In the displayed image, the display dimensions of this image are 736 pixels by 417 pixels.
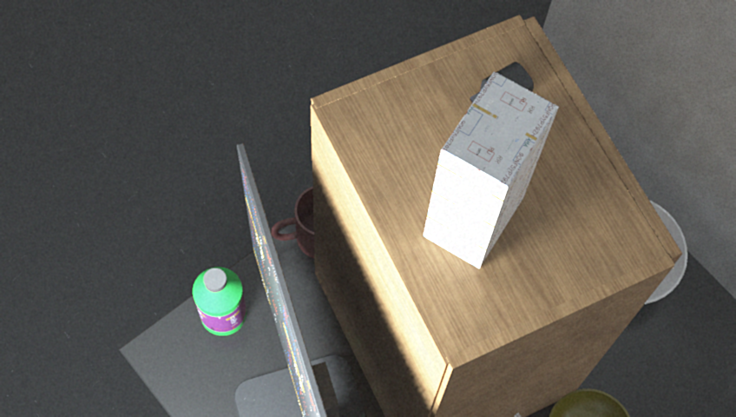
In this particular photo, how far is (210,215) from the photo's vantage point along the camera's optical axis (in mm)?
2668

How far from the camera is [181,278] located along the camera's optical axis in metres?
2.60

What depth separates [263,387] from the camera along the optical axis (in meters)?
1.59

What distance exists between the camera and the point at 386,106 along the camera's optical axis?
3.954 ft

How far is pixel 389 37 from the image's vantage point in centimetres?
288.0

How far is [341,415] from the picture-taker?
1576 millimetres

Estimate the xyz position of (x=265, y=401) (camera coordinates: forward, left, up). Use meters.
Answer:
(1.580, 0.143, -0.269)

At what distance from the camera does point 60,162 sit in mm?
2709

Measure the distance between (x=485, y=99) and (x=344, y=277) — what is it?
50.7 centimetres

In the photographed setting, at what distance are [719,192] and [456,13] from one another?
51.99 inches

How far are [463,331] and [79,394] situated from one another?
158.4 cm

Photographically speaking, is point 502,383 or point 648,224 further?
point 502,383

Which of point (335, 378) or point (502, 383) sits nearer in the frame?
point (502, 383)

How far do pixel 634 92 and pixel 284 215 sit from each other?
112.6 centimetres

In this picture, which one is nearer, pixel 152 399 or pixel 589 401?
pixel 589 401

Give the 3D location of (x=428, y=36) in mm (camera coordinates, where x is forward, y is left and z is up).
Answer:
(2885, -153, 435)

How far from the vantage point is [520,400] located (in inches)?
56.87
